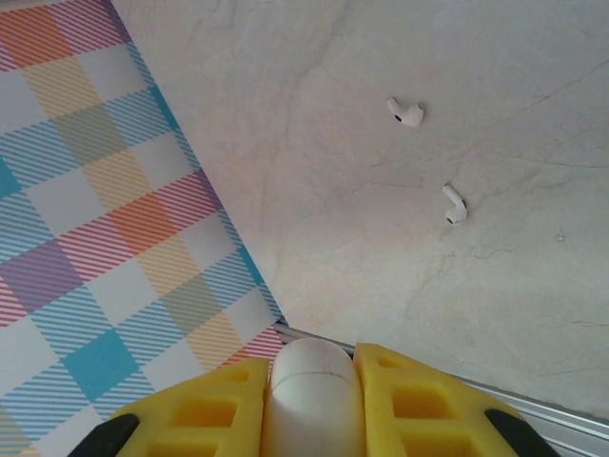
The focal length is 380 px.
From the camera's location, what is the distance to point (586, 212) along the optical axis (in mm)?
226

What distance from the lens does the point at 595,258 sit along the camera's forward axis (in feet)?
0.78

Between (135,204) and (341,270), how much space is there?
0.41 m

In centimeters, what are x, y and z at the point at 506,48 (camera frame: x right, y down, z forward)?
(12.0, -10.6, 21.5)

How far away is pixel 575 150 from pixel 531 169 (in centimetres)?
2.7

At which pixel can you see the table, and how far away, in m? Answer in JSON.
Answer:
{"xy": [533, 315], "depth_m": 0.291}

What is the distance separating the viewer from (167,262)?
686 millimetres

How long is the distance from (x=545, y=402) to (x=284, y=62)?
0.39m

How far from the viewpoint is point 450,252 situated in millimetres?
324

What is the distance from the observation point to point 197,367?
697 mm

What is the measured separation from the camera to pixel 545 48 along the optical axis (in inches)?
7.93

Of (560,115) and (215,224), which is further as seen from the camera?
(215,224)

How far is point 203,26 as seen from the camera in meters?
0.43

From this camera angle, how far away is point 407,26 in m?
0.25

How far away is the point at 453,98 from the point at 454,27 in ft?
0.14

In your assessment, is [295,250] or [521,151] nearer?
[521,151]

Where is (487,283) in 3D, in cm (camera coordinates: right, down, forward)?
(15.6, 4.5, 31.0)

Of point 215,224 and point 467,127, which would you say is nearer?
point 467,127
